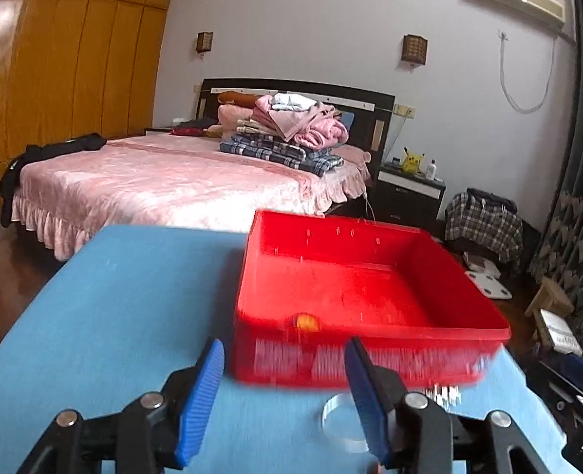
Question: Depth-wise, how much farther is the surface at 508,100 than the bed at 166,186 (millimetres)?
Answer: 921 mm.

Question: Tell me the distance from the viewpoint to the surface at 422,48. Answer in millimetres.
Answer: 1870 mm.

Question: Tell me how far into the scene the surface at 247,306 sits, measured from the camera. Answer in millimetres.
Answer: 195 mm.

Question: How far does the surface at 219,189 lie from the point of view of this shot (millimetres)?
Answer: 870 mm.

